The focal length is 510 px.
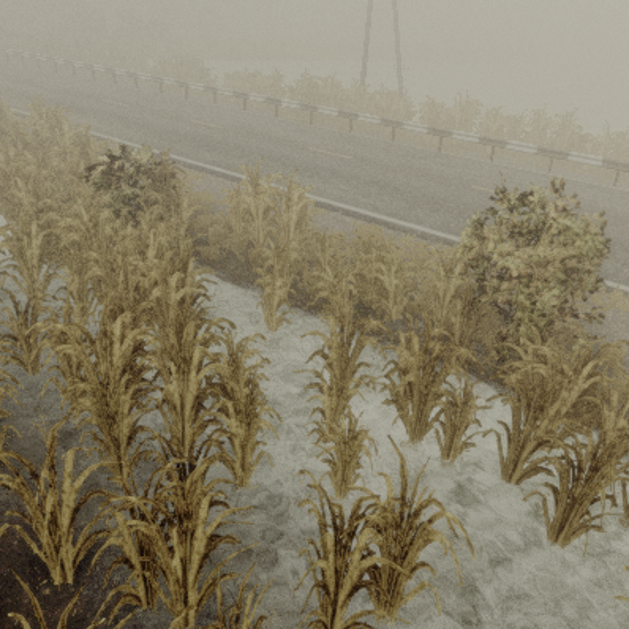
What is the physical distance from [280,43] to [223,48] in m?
5.69

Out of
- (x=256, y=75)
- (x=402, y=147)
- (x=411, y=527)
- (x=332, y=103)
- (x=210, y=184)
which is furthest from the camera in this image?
(x=256, y=75)

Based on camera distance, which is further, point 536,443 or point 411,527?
point 536,443

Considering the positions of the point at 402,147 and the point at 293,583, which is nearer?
the point at 293,583

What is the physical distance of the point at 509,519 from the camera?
5877 mm

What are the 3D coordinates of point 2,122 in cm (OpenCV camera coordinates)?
(-871, -543, 1398)

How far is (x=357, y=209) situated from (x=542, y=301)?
6.62 metres

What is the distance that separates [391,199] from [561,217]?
6.59 meters

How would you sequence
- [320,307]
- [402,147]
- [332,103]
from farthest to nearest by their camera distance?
[332,103], [402,147], [320,307]

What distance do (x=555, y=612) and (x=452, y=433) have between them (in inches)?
73.9

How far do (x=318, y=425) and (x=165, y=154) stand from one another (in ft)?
21.5

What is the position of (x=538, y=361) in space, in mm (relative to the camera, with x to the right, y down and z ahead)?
(2788, 548, 6276)

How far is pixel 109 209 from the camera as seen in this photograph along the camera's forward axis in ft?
32.2

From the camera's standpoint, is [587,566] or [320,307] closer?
[587,566]

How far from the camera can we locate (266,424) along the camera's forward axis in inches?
214

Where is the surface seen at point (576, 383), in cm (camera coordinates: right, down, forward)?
(298, 75, 575)

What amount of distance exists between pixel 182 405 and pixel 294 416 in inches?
66.7

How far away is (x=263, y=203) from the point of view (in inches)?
365

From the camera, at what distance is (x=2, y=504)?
5.71 m

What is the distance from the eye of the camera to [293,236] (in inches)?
379

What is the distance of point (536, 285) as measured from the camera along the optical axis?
691 cm
